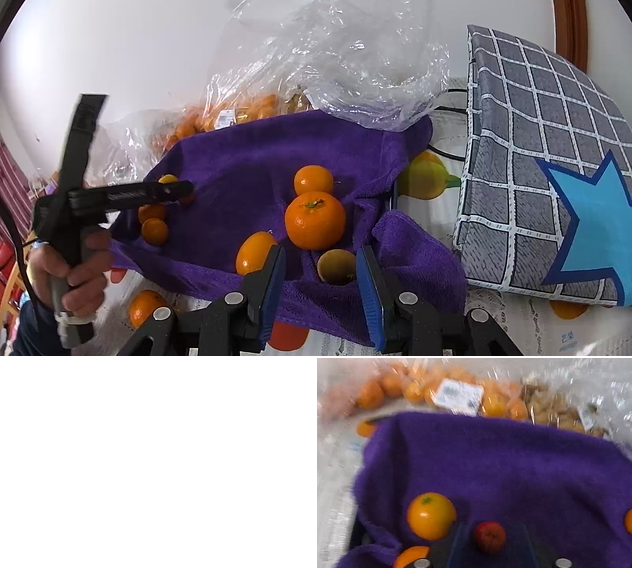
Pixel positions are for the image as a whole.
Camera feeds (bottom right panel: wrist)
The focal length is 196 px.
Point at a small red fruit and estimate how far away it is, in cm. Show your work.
Location: (489, 537)
Endpoints: (477, 545), (503, 528)
Apparent size = √((503 - 477)² + (545 - 528)²) = 31 px
True size ≈ 2.2 cm
Depth = focal length · true size / apparent size = 196 · 2.2 / 31 = 13.9 cm
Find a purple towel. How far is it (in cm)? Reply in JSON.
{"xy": [511, 472], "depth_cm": 19.3}
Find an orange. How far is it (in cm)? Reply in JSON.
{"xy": [431, 515], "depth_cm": 12.0}
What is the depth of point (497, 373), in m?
0.243
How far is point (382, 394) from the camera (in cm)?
22.2
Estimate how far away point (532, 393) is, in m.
0.253
